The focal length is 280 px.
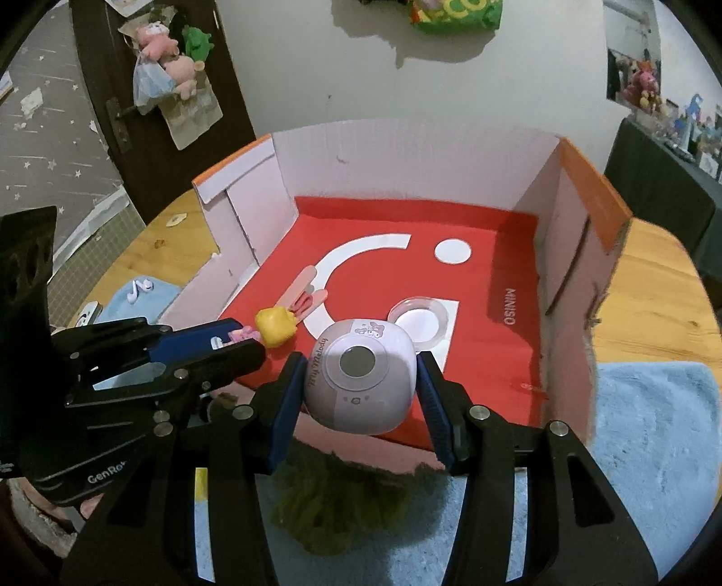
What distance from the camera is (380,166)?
243 mm

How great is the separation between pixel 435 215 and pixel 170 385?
249 millimetres

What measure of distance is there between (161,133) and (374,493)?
53.90 inches

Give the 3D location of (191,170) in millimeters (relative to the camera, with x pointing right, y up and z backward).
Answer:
(-790, 556, -1060)

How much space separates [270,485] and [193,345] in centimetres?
9.6

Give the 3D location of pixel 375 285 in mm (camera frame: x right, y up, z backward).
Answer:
(13, 2, -228)

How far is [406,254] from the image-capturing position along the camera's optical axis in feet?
0.81

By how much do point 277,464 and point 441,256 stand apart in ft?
0.69

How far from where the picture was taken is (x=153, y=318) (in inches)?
9.97

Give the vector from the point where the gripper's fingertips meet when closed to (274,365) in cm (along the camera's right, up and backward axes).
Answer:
(-6.1, -1.8, -5.6)

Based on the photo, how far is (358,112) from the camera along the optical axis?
110.0cm

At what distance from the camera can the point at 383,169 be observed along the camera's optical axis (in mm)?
245

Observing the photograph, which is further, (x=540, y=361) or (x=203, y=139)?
(x=203, y=139)

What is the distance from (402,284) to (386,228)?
0.08 m

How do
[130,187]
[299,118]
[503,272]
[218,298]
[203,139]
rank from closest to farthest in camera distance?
[503,272] < [218,298] < [130,187] < [203,139] < [299,118]

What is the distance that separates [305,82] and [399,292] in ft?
4.32

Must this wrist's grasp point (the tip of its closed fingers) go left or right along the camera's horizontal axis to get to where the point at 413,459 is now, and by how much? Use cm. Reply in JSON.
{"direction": "right", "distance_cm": 2.0}

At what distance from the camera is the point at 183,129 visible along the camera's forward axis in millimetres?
927

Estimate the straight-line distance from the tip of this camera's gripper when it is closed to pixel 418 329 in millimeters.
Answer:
71

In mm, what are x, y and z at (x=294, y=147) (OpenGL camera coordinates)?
(-66, 144, -256)

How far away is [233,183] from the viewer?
222 millimetres

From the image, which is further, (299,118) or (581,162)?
(299,118)

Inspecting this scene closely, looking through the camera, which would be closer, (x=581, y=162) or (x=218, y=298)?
(x=581, y=162)

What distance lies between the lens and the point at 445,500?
0.11 m

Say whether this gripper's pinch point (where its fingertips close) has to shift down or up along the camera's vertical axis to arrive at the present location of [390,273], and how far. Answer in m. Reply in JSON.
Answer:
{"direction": "up", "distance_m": 0.049}

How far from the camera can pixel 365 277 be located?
9.28 inches

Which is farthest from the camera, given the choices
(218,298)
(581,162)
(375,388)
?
(218,298)
